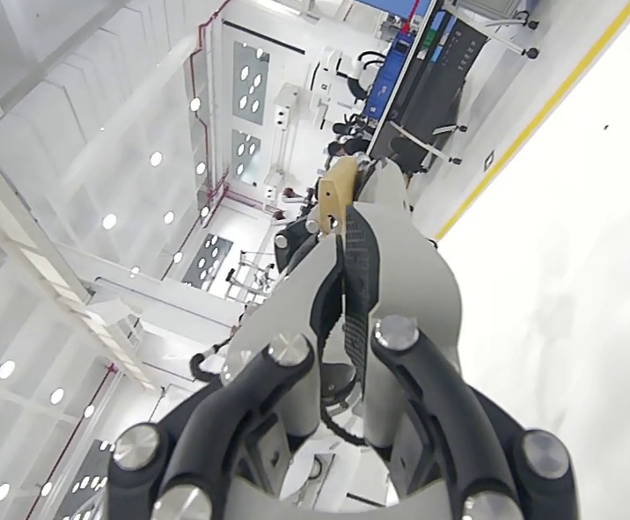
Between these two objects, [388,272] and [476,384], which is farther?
[476,384]

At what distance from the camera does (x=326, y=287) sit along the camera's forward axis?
0.11 metres

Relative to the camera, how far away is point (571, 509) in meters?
0.06

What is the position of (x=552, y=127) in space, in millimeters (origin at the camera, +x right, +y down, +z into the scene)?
(252, -142, 433)

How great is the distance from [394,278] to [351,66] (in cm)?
425.3

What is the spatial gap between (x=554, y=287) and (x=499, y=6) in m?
3.15

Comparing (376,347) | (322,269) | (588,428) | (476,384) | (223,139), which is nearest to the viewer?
(376,347)

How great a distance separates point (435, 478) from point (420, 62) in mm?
3244

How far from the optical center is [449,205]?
3.16m

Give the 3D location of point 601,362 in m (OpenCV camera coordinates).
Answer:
(0.186, 0.066, 0.272)

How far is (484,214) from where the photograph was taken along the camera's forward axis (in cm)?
54.1

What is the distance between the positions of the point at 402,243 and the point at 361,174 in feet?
0.36

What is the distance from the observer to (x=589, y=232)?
322 mm

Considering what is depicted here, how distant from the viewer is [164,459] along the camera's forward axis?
73 mm

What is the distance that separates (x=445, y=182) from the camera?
343.3 centimetres

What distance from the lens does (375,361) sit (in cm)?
8.7

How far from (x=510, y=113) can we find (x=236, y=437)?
293.4 cm

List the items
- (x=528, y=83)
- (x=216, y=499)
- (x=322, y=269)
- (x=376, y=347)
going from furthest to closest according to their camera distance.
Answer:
(x=528, y=83) → (x=322, y=269) → (x=376, y=347) → (x=216, y=499)

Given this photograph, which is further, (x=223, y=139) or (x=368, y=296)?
(x=223, y=139)

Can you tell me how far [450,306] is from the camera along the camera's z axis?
0.10 meters

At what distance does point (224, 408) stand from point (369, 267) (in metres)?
0.05

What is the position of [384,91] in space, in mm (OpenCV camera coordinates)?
(532, -1282, 3093)

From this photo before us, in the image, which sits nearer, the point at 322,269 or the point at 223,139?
the point at 322,269
